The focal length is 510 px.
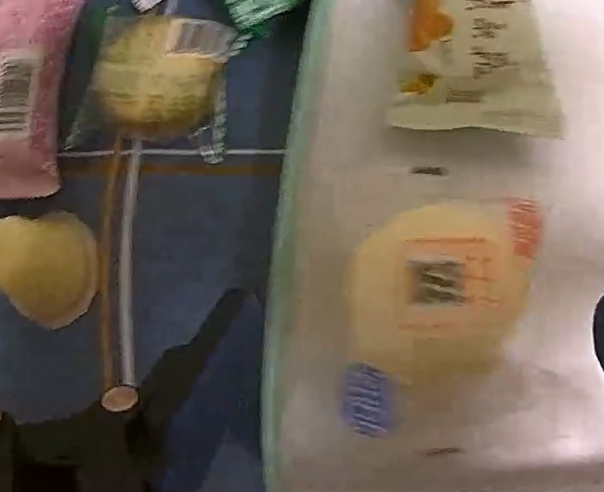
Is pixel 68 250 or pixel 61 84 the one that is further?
pixel 61 84

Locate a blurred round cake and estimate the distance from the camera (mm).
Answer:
(435, 289), 127 mm

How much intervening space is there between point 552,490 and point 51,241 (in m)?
0.203

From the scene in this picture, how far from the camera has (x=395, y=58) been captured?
0.634 ft

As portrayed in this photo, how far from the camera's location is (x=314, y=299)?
6.92 inches

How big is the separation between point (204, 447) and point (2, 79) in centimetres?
17.9

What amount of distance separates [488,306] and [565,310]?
0.067 meters

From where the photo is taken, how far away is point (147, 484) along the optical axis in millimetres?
66

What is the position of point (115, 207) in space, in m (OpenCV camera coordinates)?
(-0.077, -0.013, 0.197)

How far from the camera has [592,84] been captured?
18.1cm

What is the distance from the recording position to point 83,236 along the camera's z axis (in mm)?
195

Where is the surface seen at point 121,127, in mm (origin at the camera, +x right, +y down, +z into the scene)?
(-73, -43, 188)

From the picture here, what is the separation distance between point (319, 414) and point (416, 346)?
65 mm

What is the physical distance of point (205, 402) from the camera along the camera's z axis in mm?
87

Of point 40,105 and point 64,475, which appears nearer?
point 64,475

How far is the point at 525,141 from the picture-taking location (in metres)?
0.180

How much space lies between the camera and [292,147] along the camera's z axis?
16.1cm

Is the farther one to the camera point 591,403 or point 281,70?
point 281,70
